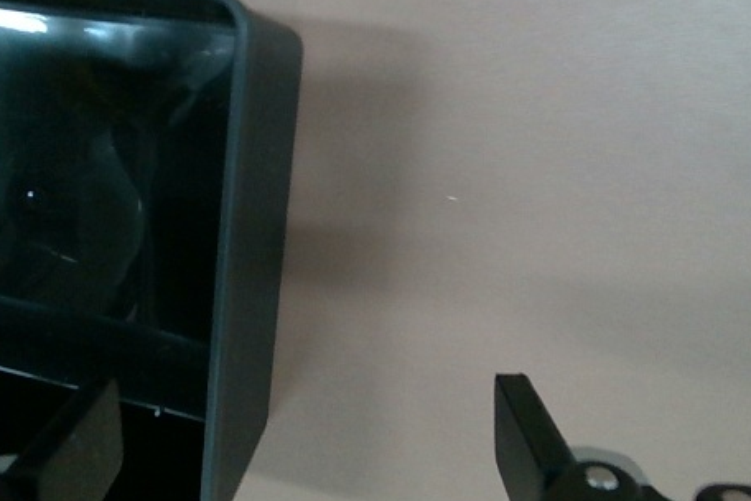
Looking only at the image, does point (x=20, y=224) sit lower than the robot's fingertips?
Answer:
No.
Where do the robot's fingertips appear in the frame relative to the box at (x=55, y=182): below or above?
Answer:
Below.
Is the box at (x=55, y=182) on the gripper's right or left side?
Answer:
Left.
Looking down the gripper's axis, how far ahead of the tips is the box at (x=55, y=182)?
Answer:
Approximately 7.5 inches.
